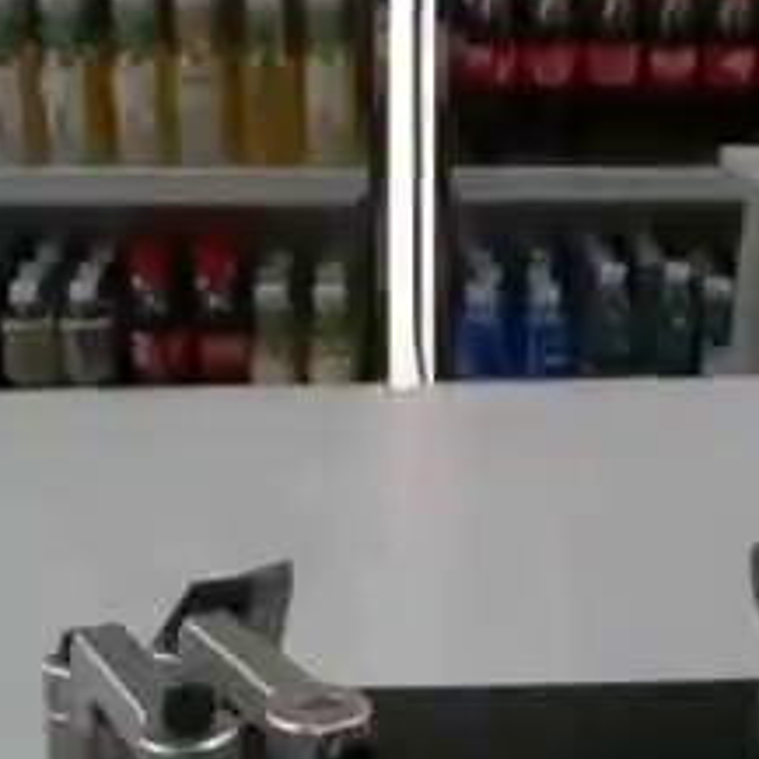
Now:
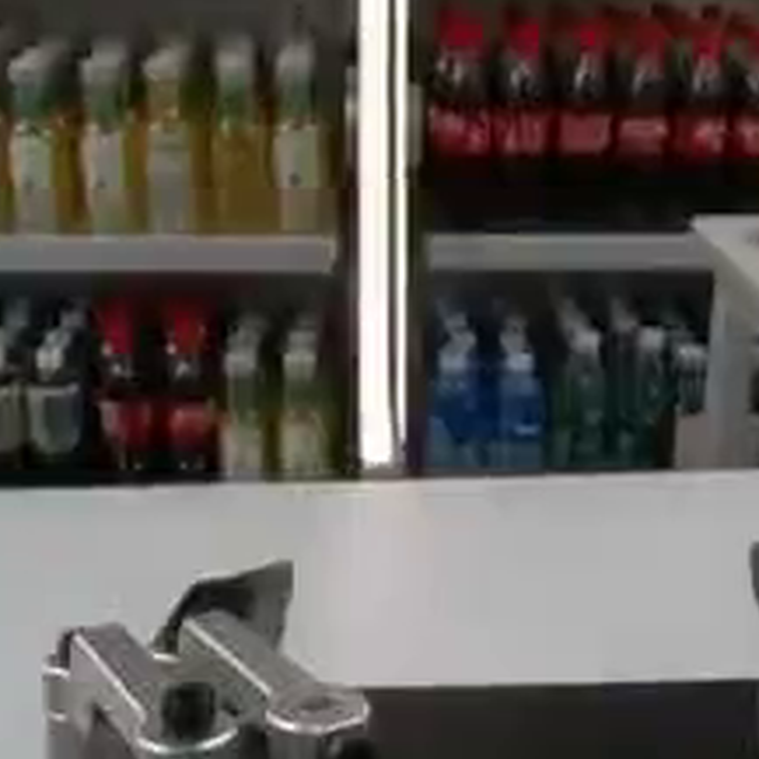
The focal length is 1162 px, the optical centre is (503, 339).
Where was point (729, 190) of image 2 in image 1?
[758, 121]
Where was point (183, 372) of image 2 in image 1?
[214, 305]
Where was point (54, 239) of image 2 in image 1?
[85, 171]
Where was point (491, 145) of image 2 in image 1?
[519, 77]
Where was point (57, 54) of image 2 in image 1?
out of view
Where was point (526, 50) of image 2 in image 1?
out of view
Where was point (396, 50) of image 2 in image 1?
out of view
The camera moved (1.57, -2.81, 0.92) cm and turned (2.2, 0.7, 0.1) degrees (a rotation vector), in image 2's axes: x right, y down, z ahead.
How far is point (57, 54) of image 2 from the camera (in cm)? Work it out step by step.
Same point in image 1: out of view, so can't triangulate
Depth ≈ 131.1 cm
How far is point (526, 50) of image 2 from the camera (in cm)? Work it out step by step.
Same point in image 1: out of view, so can't triangulate
Depth ≈ 133.7 cm
